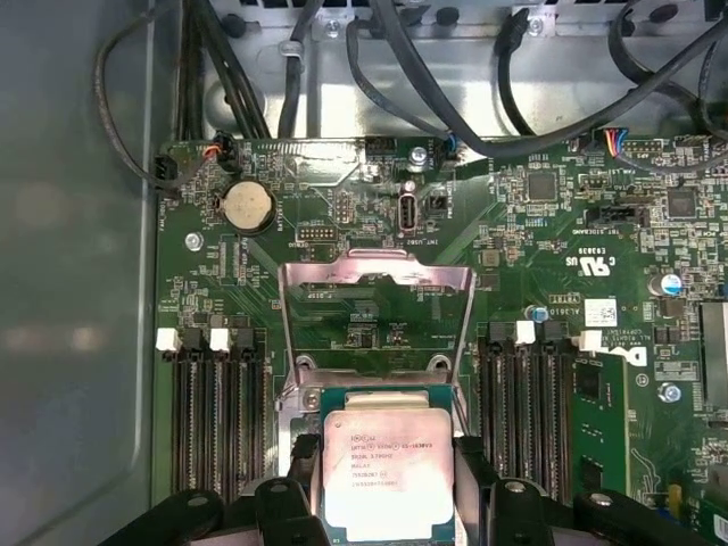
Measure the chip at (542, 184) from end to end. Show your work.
True size ≈ 1.2 cm
Edge pixels: (542, 172), (542, 200)
Size in the image = 200 - 172 = 28 px
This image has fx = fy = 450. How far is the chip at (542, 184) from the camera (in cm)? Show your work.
Depth = focal length × true size / size in the image = 450 × 1.2 / 28 = 19.3 cm
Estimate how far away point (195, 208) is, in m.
0.191
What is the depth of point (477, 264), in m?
0.187
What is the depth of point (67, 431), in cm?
13.8
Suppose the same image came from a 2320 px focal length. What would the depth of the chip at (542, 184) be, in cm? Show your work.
Depth = focal length × true size / size in the image = 2320 × 1.2 / 28 = 99.4 cm
